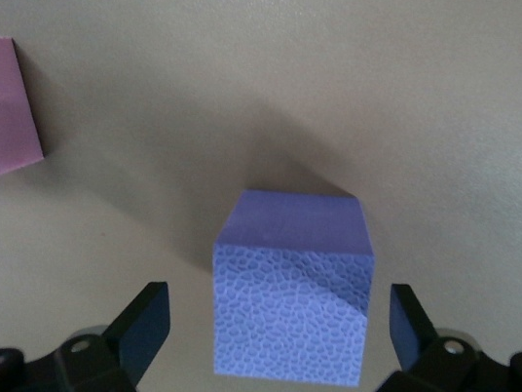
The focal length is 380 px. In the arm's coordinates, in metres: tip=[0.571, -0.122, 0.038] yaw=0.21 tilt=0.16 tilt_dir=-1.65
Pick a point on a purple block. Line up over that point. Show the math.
Purple block: at (13, 136)
Where the gripper would land: (279, 305)
Error right in the picture ~ -0.131 m
Error up in the picture ~ 0.071 m
Picture right, in the arm's axes = (cos(yaw), sin(yaw)) = (cos(0.21), sin(0.21)) = (0.978, 0.208)
Picture up, in the arm's axes = (-sin(yaw), cos(yaw)) = (-0.208, 0.978)
Move = error right * picture right + error up * picture up = -0.131 * (0.978, 0.208) + 0.071 * (-0.208, 0.978) = (-0.143, 0.042) m
Target = tip + move = (0.571, -0.122) + (-0.143, 0.042) = (0.428, -0.080) m
Distance to move = sqrt((-0.143)**2 + 0.042**2) = 0.149 m
Lined up already (within 0.02 m)? 0.149 >= 0.02, so no
